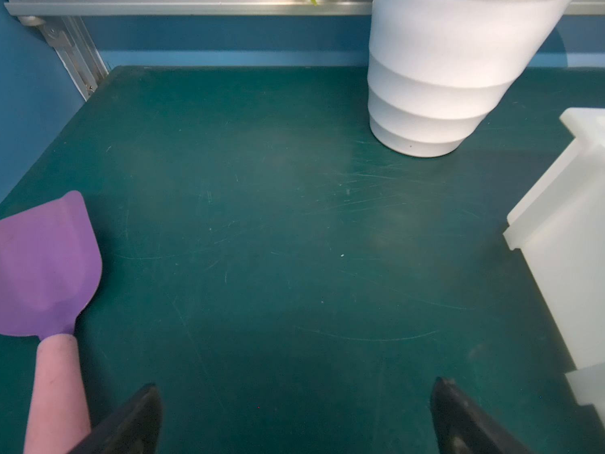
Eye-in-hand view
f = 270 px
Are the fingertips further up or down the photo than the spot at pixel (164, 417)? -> Up.
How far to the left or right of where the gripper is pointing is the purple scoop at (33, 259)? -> 6.5 inches left.
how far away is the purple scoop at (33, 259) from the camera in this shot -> ~6.9 inches.
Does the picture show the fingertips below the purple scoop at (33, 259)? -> Yes.
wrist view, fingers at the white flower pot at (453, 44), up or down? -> Up.
